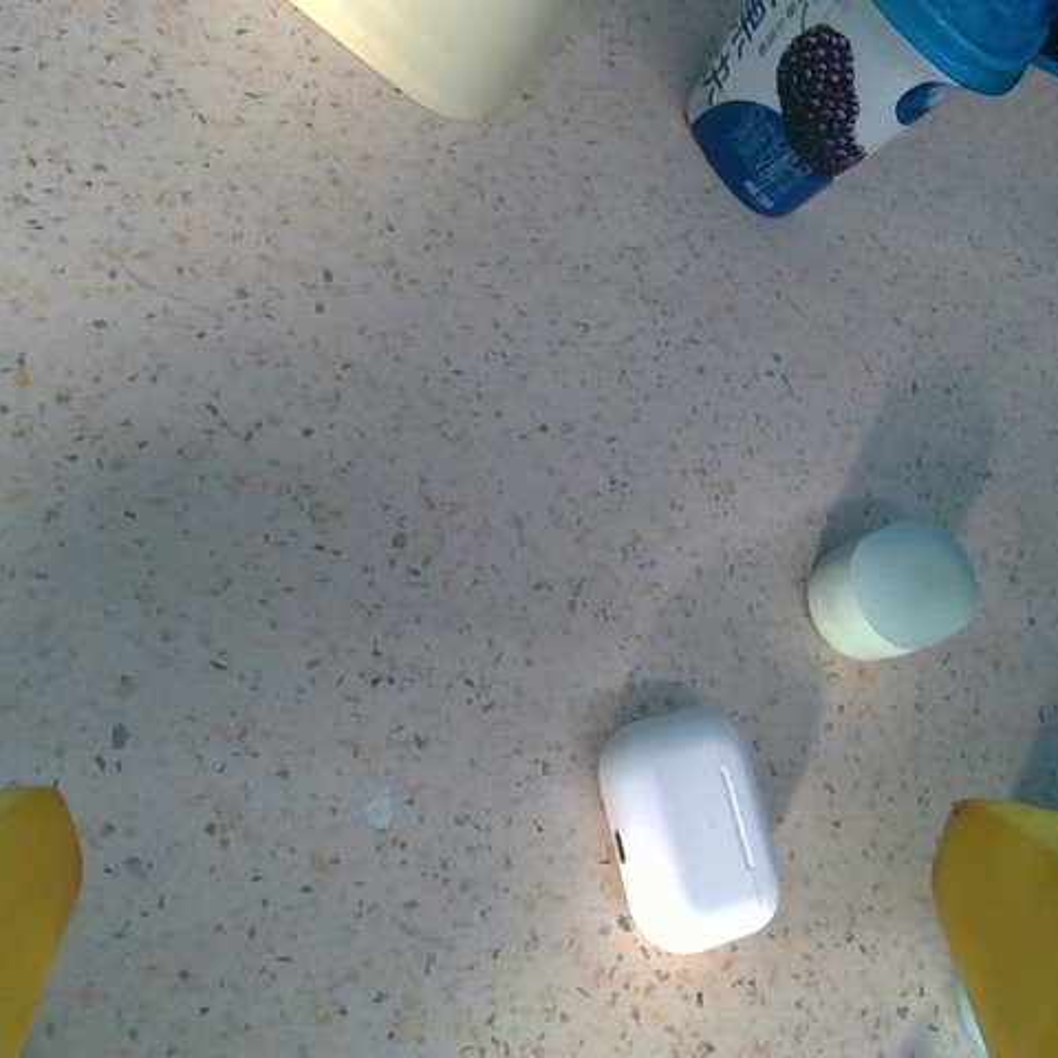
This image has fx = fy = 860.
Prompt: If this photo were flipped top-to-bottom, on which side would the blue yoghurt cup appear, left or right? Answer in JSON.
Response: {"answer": "right"}

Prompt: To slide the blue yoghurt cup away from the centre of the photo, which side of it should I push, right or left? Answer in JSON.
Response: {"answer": "left"}

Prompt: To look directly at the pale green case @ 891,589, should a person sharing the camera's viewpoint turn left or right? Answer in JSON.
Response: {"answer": "right"}

